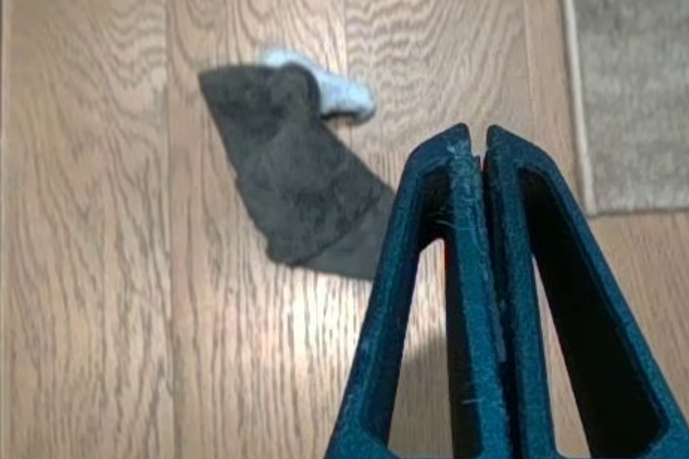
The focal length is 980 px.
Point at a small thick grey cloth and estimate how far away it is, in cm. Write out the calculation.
Position in the image: (316, 200)
Edges: (257, 65), (354, 277)
Apparent size = √((354 − 257)² + (277 − 65)²) = 233 px
Physical size ≈ 15.4 cm
Distance from the camera = focal length × physical size ÷ apparent size = 980 × 15.4 ÷ 233 = 64.8 cm
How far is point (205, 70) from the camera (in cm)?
67.9
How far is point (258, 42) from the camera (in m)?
0.68
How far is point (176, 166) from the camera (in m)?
0.67
